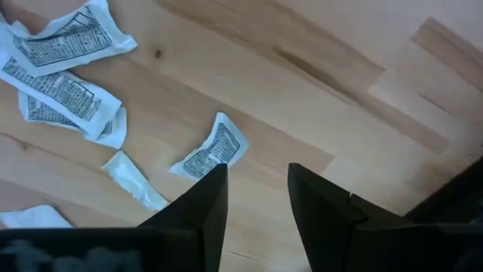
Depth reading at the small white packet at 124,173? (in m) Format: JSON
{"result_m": 0.170}
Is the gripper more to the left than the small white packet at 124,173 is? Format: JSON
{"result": false}
